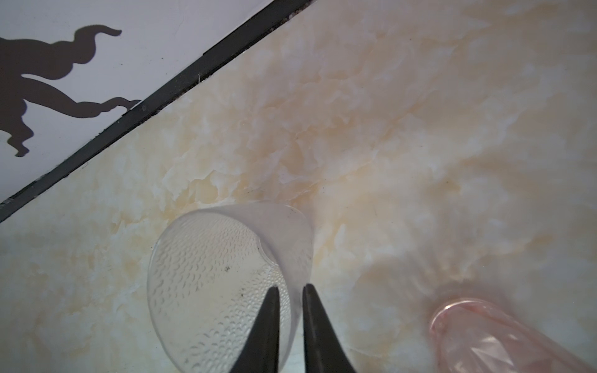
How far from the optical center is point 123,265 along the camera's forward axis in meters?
0.252

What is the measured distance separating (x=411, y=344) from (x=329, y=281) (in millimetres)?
69

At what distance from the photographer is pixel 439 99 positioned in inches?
5.89

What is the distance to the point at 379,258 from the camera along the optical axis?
0.526 ft

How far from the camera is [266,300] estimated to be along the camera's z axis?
8.3 cm

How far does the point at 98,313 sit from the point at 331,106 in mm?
365

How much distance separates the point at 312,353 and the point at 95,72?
31.1cm

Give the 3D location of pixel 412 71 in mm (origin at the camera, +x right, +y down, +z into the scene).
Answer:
(91, -74, 156)

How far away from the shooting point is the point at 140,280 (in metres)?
0.243

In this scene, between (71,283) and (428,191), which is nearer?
(428,191)

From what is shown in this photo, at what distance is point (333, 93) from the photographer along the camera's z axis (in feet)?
0.572

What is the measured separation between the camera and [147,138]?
0.242m

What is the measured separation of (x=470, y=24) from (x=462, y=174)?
97mm

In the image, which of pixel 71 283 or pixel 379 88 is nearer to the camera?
pixel 379 88

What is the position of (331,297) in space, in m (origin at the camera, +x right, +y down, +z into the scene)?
(0.035, 0.093, 0.171)

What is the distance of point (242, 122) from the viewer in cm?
20.2

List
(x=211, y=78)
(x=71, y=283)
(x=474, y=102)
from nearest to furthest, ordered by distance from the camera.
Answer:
(x=474, y=102)
(x=211, y=78)
(x=71, y=283)

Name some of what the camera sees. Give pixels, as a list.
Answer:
- frosted dimpled glass (210, 274)
